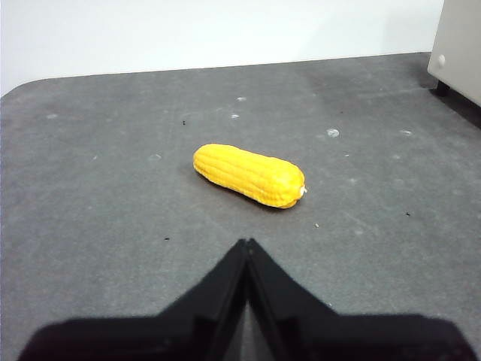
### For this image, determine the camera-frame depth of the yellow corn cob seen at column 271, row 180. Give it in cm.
Roughly 30.3 cm.

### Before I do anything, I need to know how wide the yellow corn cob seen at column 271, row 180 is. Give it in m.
Maybe 0.043 m.

